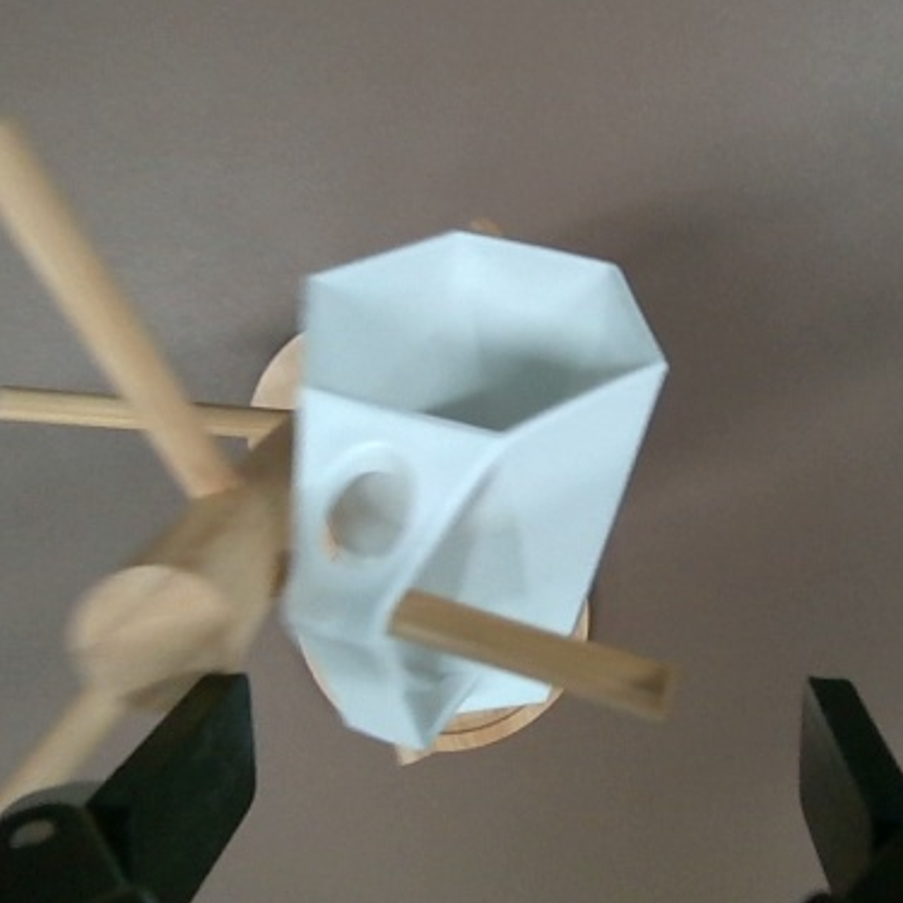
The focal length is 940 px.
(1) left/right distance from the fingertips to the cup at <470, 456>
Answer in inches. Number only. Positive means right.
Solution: -0.5
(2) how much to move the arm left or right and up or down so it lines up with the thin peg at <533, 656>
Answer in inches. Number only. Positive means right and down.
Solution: [0.0, -0.5]
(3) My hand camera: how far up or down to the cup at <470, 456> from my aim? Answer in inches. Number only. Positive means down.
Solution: -1.8
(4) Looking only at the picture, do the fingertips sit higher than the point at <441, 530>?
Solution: no
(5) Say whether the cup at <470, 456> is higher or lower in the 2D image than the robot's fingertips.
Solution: higher
